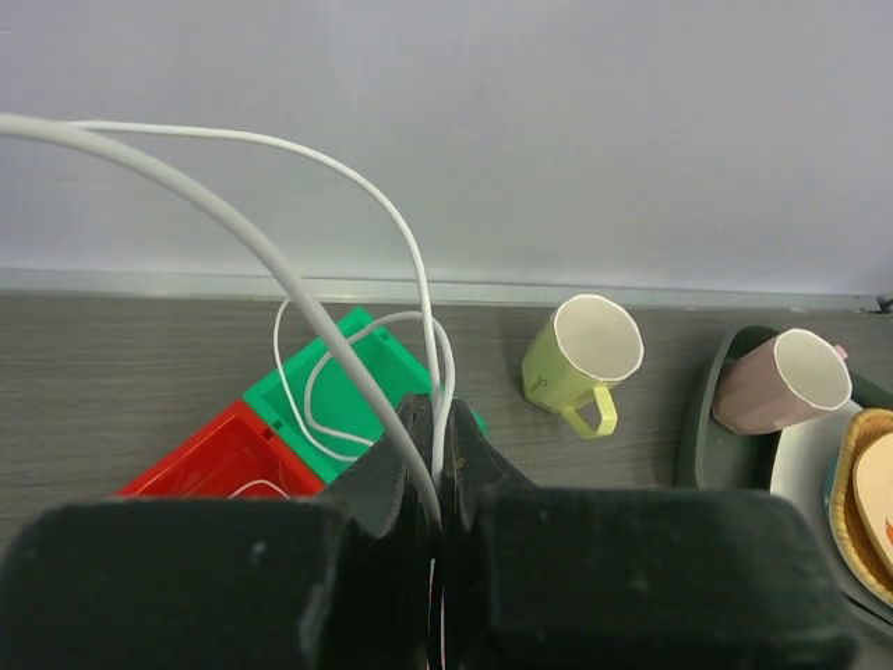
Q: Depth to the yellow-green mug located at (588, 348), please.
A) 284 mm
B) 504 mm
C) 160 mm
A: B) 504 mm
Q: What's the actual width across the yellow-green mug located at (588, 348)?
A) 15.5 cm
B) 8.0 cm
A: B) 8.0 cm
